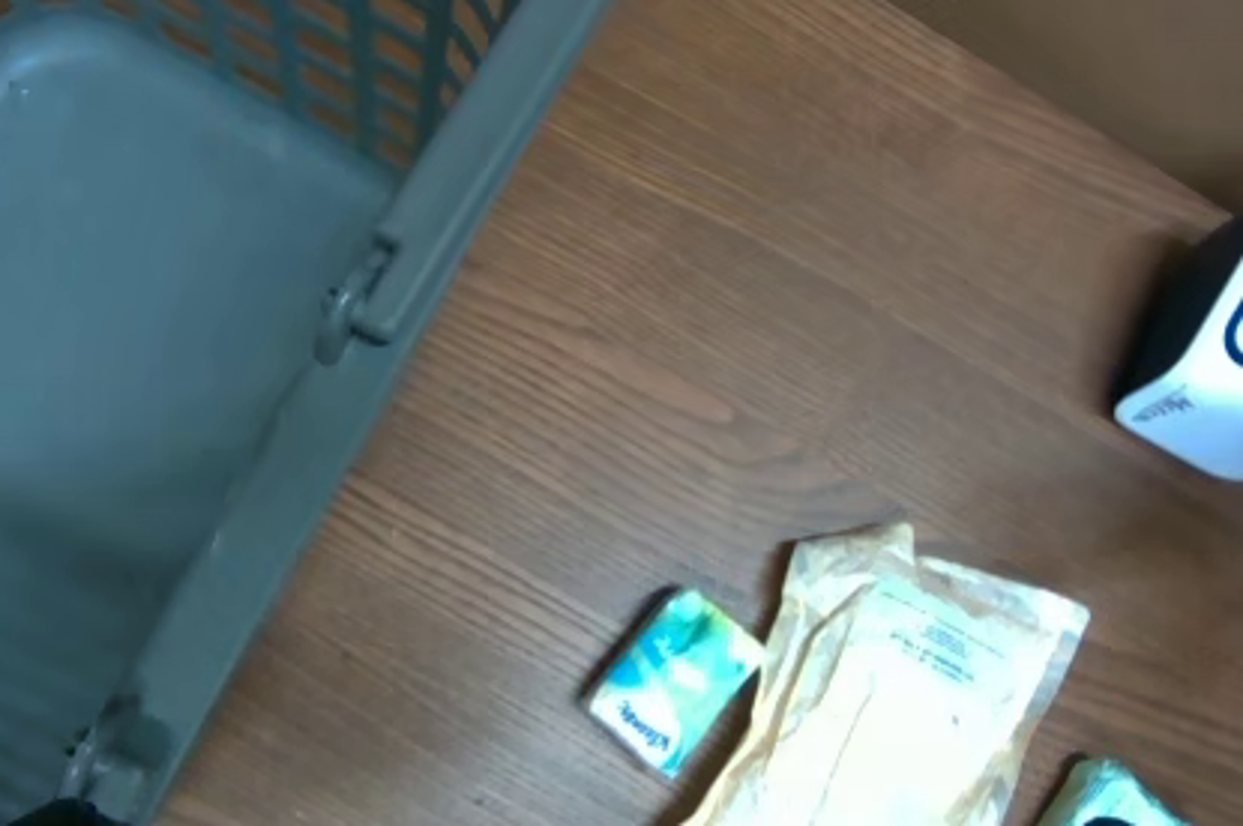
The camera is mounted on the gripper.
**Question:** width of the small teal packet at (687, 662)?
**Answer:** 5.0 cm, roughly.

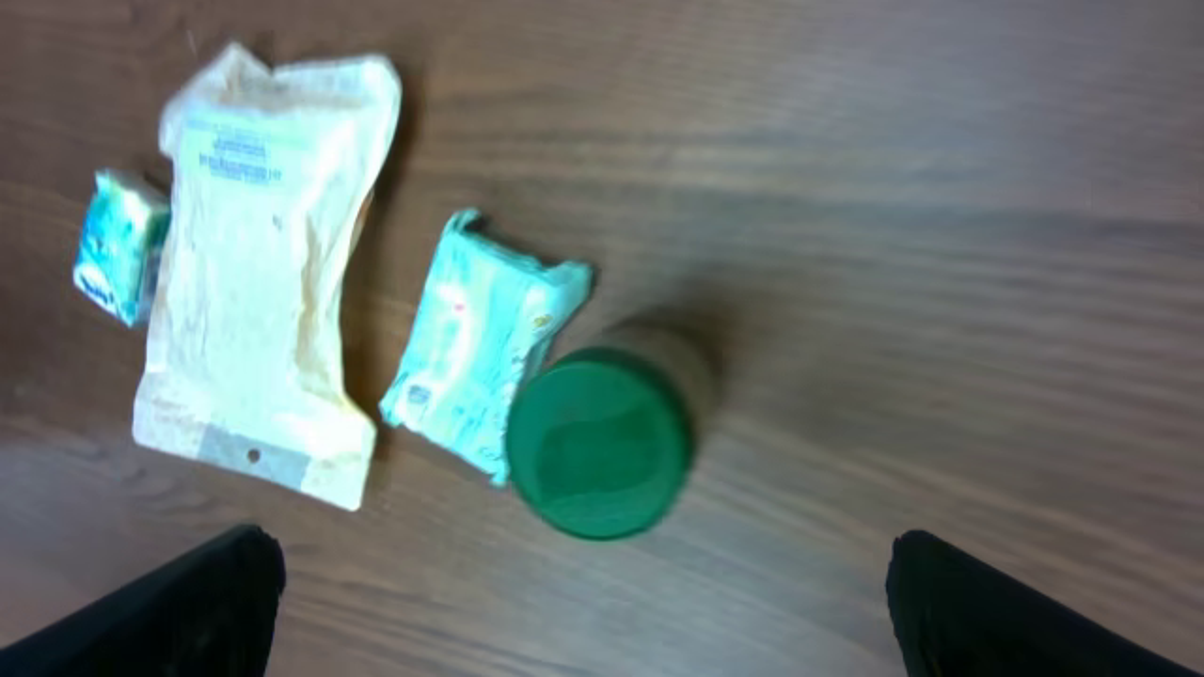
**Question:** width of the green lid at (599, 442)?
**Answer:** 6.3 cm, roughly.

